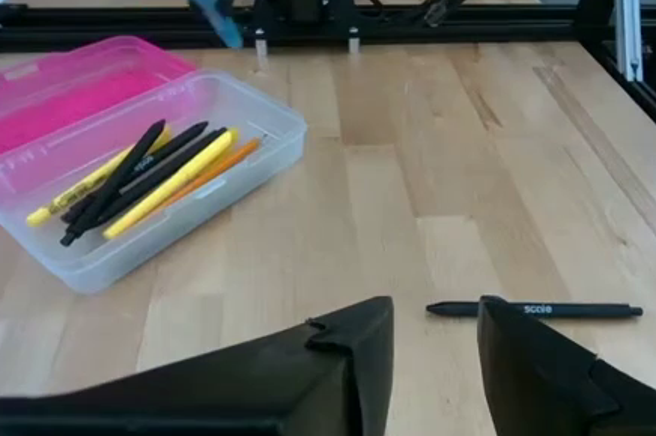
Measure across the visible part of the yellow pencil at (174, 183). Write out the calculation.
Actual span ≈ 13.5 cm
Edge pixels: (107, 238), (235, 134)
Span in the image = √((235 - 107)² + (238 - 134)²) = 165 px
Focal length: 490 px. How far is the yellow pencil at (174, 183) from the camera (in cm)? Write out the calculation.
Distance = focal length × actual span / span in the image = 490 × 13.5 / 165 = 40.1 cm
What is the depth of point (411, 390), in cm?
28.4
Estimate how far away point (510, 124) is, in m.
0.492
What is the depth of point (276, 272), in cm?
34.0
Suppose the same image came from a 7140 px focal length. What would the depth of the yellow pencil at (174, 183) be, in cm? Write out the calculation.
Distance = focal length × actual span / span in the image = 7140 × 13.5 / 165 = 584.2 cm
